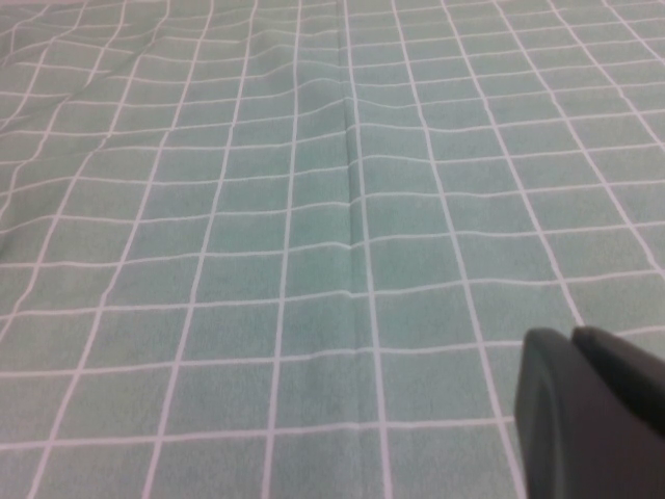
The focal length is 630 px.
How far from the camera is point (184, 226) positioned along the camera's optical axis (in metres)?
0.378

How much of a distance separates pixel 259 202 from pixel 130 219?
0.260 feet

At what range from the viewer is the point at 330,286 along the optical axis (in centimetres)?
32.2

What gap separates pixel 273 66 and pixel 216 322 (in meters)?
0.284

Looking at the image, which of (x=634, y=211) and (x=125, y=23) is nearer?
(x=634, y=211)

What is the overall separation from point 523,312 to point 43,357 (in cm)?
23.1

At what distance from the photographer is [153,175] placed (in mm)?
421

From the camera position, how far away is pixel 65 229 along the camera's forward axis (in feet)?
1.258

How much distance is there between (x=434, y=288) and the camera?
12.19 inches

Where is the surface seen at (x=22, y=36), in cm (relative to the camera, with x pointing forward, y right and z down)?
(61.4, -29.3, -21.3)

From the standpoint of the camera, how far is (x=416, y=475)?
23.5 cm

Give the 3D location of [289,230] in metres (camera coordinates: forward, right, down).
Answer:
(0.361, -0.020, -0.015)

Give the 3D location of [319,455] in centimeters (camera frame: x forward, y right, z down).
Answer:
(24.8, -0.2, 7.8)

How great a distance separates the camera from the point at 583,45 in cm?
49.8

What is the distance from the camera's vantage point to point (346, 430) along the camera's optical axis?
0.255 meters

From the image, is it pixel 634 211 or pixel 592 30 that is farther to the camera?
pixel 592 30

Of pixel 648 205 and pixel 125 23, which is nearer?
pixel 648 205

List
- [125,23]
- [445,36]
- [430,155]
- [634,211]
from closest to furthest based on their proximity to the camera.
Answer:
[634,211], [430,155], [445,36], [125,23]

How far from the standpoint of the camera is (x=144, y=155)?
0.440 metres

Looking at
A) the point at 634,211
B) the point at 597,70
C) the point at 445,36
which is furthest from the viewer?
the point at 445,36

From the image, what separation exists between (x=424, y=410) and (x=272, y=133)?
0.838 ft

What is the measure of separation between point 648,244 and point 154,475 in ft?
0.836
